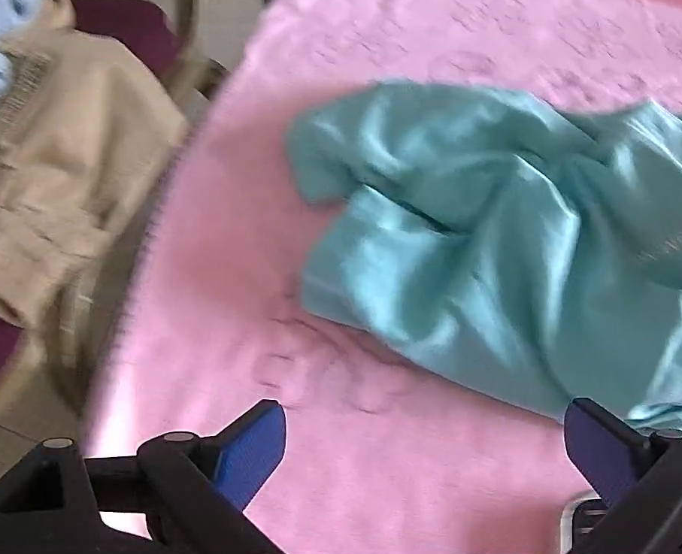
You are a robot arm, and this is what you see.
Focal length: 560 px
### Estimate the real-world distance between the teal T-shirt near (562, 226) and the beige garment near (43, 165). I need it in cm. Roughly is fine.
Approx. 29 cm.

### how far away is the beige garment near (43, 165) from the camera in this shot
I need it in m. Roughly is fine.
Approx. 0.30 m.

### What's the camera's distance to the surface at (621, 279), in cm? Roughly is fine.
Approx. 24 cm.

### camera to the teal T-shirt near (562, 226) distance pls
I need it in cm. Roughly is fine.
Approx. 25 cm.

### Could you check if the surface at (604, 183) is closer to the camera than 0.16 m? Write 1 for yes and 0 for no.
0

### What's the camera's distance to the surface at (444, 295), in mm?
Approx. 260 mm.

